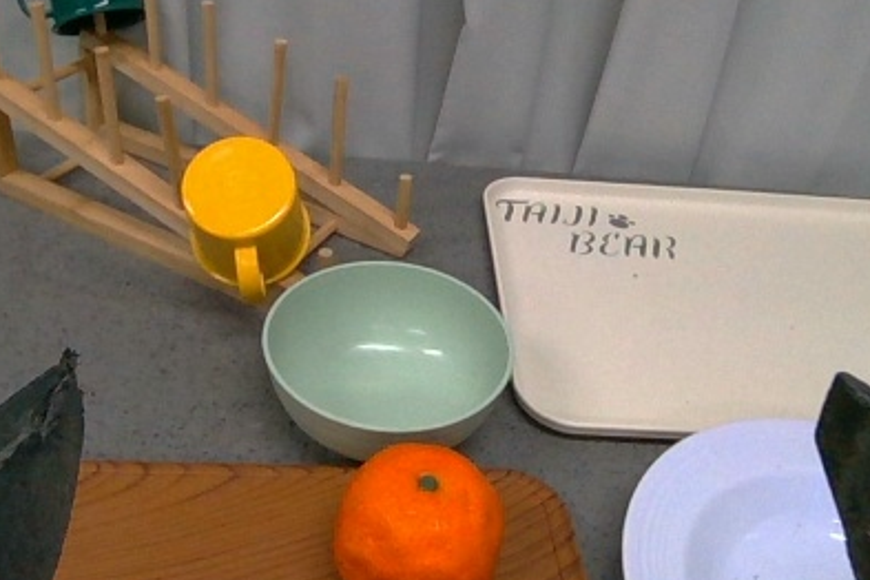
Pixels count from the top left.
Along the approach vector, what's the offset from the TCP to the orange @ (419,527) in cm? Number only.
17.0
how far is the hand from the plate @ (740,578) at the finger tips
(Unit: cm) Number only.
39.1
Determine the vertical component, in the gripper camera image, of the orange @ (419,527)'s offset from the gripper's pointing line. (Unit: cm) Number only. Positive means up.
-21.1
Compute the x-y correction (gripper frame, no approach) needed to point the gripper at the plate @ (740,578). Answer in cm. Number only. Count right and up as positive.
(17.2, -28.6)
